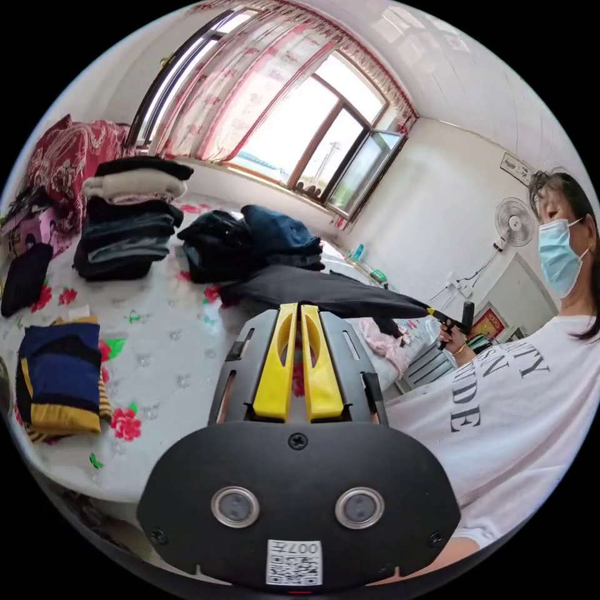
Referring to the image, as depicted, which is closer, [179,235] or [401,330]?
[179,235]

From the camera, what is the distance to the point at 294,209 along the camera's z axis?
1828mm

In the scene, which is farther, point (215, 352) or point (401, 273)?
point (401, 273)

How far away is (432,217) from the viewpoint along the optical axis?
1435 millimetres

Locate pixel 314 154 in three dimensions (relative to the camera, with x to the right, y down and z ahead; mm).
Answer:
(134, -1761, 1597)

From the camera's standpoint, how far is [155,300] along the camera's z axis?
42.3 centimetres

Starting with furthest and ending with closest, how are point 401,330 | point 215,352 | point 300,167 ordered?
1. point 300,167
2. point 401,330
3. point 215,352

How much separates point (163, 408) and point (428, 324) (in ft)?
6.655

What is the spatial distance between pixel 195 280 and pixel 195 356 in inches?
12.11

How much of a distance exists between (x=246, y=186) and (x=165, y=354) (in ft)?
5.420

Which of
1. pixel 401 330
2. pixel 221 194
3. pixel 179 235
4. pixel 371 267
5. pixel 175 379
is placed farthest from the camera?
pixel 371 267

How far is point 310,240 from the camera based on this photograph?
75.7 cm

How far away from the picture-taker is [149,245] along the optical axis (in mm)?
401

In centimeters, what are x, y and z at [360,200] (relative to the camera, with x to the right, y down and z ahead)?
(69.2, -124.4, 180.1)

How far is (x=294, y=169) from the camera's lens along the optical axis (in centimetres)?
164.0

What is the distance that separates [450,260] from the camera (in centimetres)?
136.8

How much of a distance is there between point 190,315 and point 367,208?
7.522ft

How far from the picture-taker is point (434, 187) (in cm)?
133.8

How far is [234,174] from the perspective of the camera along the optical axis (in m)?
1.268

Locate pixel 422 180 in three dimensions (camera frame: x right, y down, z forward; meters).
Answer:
(1.371, -1.430, 1.419)

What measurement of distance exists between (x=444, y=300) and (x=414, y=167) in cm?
159.5

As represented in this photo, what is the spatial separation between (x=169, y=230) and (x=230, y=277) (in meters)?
0.288

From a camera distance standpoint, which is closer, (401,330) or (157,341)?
(157,341)
